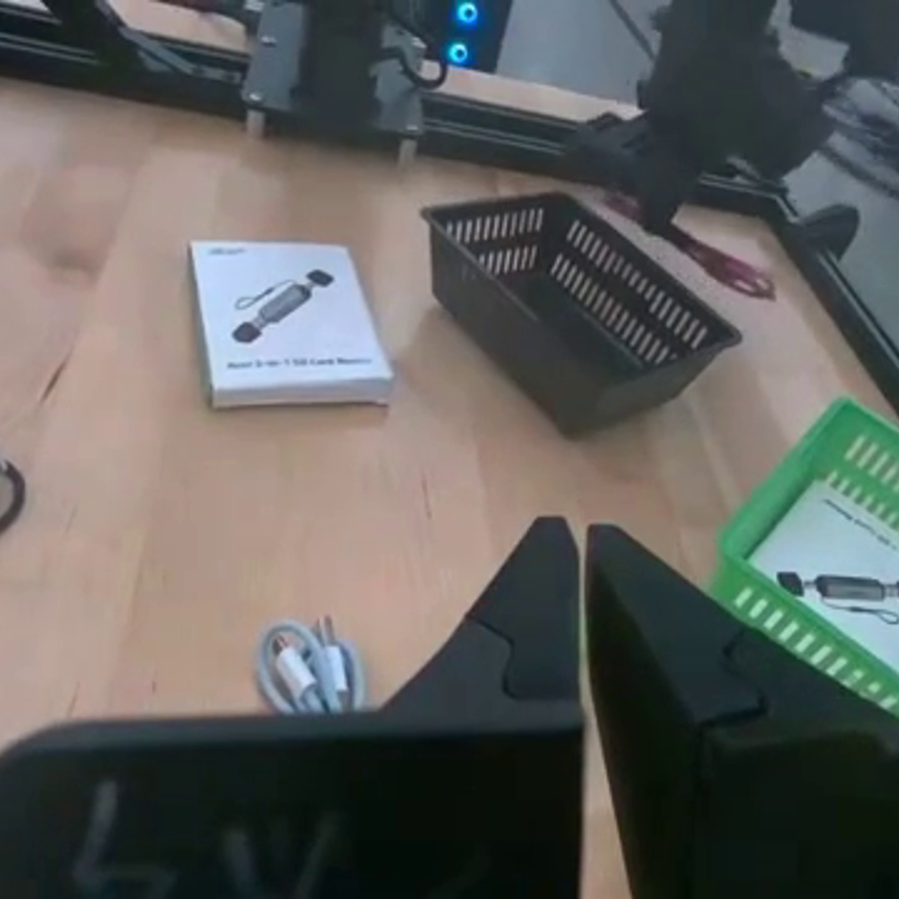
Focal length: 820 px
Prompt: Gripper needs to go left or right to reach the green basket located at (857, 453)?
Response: right

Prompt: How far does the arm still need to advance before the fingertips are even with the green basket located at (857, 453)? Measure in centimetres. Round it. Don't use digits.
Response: twenty-nine centimetres

